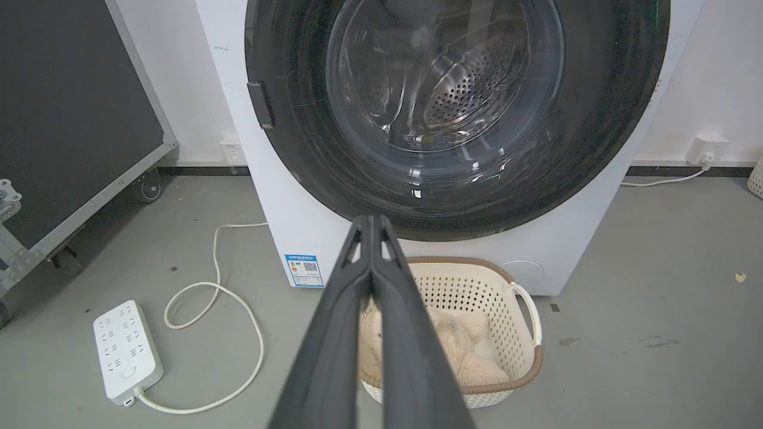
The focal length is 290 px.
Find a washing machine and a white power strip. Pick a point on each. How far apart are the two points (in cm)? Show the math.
Washing machine: pixel (449, 115), depth ≈ 45.3 cm
White power strip: pixel (131, 365), depth ≈ 56.3 cm
Difference across the image ≈ 76.6 cm
Depth difference = 56.3 − 45.3 = 11.0 cm
Straight-line distance = √(difference across the image² + depth difference²) = √(76.6² + 11.0²) = 77.4 cm
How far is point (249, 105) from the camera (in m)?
0.424
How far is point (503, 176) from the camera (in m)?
0.440
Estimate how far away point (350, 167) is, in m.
0.460
